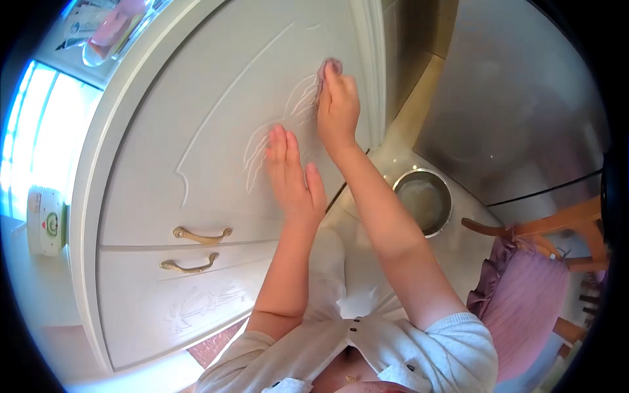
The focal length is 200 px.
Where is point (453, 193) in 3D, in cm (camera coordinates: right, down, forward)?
(60.8, -2.0, 69.1)

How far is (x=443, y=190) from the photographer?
65.9 cm

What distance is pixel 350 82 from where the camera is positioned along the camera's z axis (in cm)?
27.0

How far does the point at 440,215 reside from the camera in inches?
26.44

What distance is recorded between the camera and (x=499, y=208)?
62.2cm

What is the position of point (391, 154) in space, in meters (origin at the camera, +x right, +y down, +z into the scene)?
(0.354, -0.188, 0.803)

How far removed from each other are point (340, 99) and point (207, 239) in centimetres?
28.3

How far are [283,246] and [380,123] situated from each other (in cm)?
54.5

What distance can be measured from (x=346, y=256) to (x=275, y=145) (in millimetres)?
673

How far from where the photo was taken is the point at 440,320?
0.585ft

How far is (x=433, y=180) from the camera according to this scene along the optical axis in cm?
68.2

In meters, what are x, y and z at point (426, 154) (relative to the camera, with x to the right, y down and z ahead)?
(0.503, -0.189, 0.744)

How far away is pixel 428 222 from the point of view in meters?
0.703

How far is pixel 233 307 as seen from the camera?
1.952ft

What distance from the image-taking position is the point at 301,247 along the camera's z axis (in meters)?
0.323
